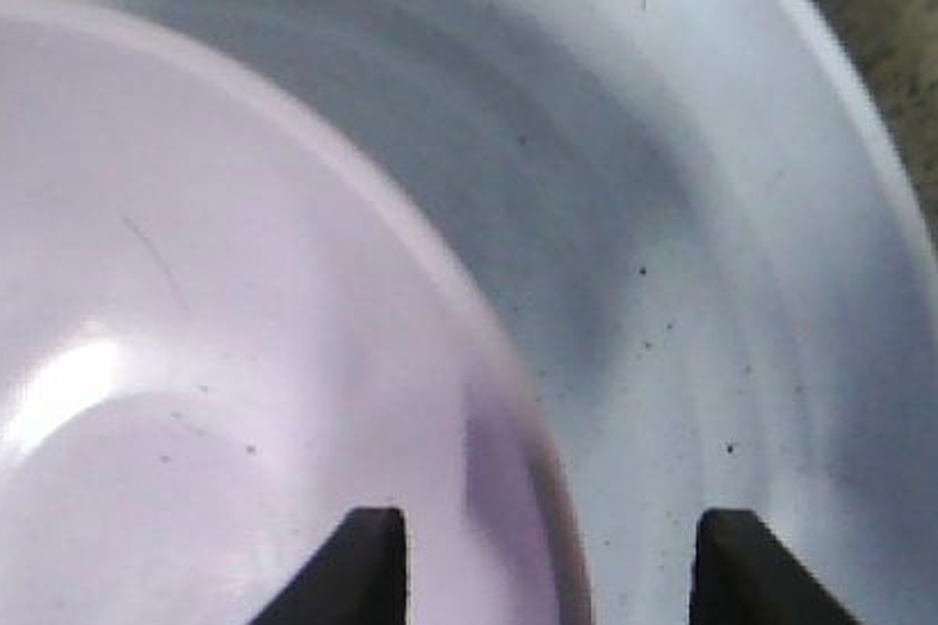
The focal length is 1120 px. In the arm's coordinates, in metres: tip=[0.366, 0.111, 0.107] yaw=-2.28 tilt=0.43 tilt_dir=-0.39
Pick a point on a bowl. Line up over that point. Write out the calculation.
Bowl: pixel (147, 334)
Where the gripper would land: (554, 590)
Offset right in the image ≈ -0.062 m
Offset up in the image ≈ 0.027 m
Image right, in the arm's axes = (cos(yaw), sin(yaw)) = (cos(-2.28), sin(-2.28)) = (-0.651, -0.759)
Image up, in the arm's axes = (-sin(yaw), cos(yaw)) = (0.759, -0.651)
Move = offset right × image right + offset up × image up = -0.062 × (-0.651, -0.759) + 0.027 × (0.759, -0.651) = (0.061, 0.029) m
Target = tip + move = (0.366, 0.111) + (0.061, 0.029) = (0.427, 0.140) m
Length of the move = √(0.061² + 0.029²) = 0.068 m
Lined up already (within 0.02 m)? 0.068 ≥ 0.02, so no
